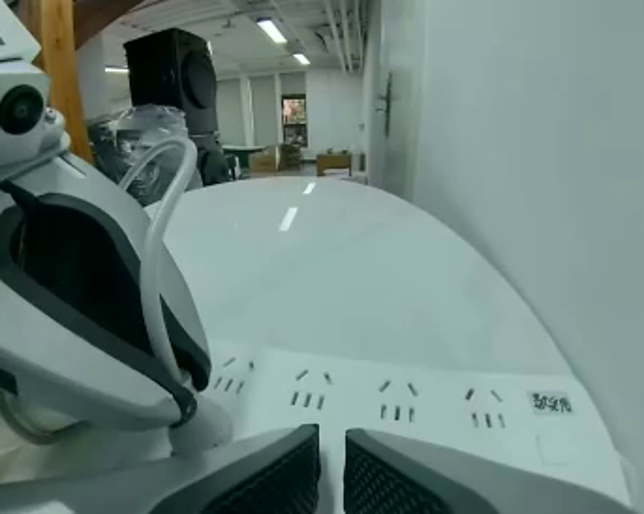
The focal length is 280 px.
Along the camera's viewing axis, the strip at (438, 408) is twelve centimetres out.
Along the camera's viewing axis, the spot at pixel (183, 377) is nine centimetres out.
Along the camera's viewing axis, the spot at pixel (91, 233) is ten centimetres out.
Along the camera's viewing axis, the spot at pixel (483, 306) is twenty-three centimetres out.
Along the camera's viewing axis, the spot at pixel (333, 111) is four hundred twenty-eight centimetres out.
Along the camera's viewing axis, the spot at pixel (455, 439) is ten centimetres out.
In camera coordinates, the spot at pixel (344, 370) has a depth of fourteen centimetres.
